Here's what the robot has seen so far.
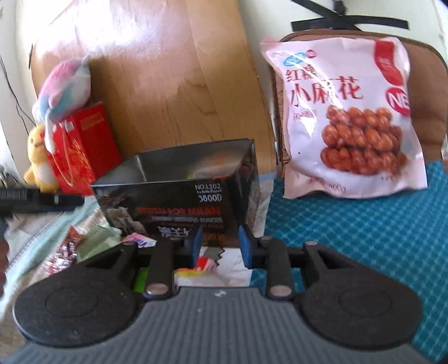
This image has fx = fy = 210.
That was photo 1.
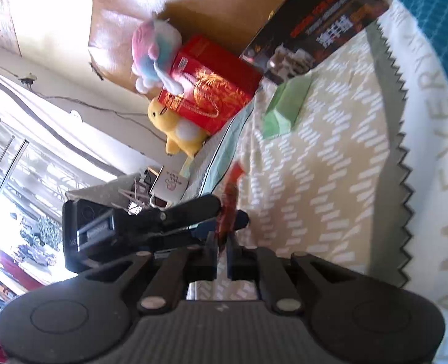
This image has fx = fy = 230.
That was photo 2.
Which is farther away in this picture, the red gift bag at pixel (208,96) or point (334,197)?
the red gift bag at pixel (208,96)
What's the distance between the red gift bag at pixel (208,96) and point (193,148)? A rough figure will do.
8 inches
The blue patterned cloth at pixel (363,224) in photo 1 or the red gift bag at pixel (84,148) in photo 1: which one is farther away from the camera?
the red gift bag
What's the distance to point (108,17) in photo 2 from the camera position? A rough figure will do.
18 inches
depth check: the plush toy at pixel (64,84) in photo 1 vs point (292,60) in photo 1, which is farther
the plush toy at pixel (64,84) in photo 1
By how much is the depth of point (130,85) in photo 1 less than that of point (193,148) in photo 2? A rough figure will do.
12 inches
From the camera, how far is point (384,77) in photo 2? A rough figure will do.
5 inches
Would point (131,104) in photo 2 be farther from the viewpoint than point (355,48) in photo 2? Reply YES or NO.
YES
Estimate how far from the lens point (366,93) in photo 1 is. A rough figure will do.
7 inches
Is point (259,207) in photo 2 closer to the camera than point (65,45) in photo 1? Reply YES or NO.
YES
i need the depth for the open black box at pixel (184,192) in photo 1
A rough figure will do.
8 inches
